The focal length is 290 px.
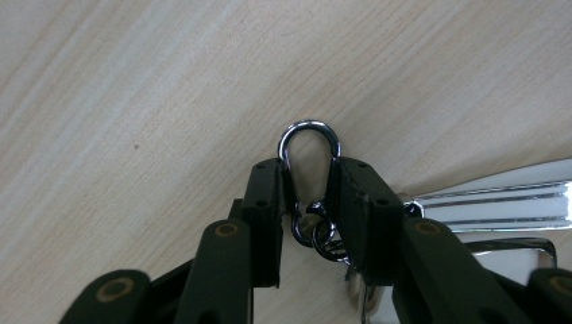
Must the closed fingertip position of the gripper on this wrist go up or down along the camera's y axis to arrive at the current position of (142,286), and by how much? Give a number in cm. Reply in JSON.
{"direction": "down", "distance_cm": 1.6}

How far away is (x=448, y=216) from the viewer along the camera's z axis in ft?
0.367

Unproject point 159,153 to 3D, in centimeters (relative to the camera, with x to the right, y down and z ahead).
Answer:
(-4.6, -0.3, 10.7)

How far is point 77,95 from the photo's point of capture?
102 millimetres

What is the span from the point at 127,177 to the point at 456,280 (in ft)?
0.353

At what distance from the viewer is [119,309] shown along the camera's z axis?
5.0 centimetres

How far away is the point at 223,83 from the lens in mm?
102

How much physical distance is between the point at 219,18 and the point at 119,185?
7.1cm

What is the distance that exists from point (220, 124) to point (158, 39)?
3.5 centimetres

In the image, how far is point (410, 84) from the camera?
0.103m

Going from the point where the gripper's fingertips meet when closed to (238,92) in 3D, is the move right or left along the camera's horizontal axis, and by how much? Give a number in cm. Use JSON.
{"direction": "left", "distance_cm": 2.6}

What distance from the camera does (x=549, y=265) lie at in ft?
0.382

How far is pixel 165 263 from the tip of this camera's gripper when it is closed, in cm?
6.7

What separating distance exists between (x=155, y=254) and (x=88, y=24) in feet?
0.282

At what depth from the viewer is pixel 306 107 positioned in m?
0.104

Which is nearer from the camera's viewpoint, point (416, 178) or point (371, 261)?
point (371, 261)

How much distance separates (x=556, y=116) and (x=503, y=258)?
2.24 inches

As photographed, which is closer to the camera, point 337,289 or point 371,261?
point 371,261

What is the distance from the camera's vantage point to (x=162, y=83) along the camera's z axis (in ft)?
0.334

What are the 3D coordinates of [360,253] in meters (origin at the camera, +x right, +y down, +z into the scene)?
(0.018, 0.022, 0.072)

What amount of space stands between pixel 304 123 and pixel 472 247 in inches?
3.25

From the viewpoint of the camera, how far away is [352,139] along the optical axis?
10.7 cm

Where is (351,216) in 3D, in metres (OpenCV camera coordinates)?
(0.018, 0.015, 0.079)

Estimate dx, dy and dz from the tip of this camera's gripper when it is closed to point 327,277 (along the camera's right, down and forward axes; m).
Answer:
(0.007, 0.039, 0.004)
